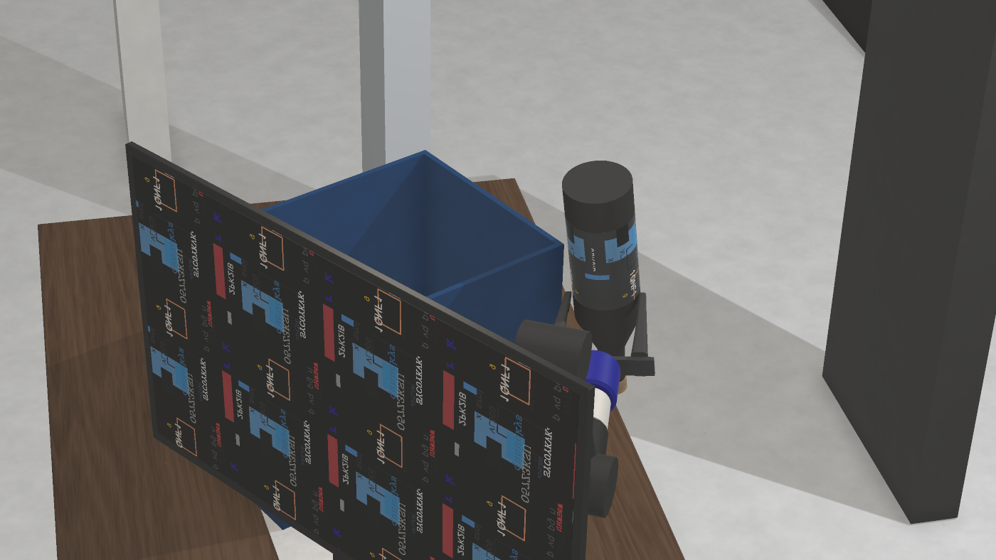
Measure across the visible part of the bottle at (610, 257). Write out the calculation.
Physical span ≈ 7.4 cm
Opposite edges: (569, 261), (637, 256)
Apparent span = sqrt((637 - 569)^2 + (261 - 256)^2) = 68 px
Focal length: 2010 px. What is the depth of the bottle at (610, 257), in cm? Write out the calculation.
Distance from the camera = focal length * physical span / apparent span = 2010 * 7.4 / 68 = 218.7 cm
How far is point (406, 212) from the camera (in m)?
2.41
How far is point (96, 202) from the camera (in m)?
4.36
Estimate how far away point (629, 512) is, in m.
2.19
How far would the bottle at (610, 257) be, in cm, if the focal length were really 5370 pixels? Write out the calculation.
Distance from the camera = focal length * physical span / apparent span = 5370 * 7.4 / 68 = 584.4 cm
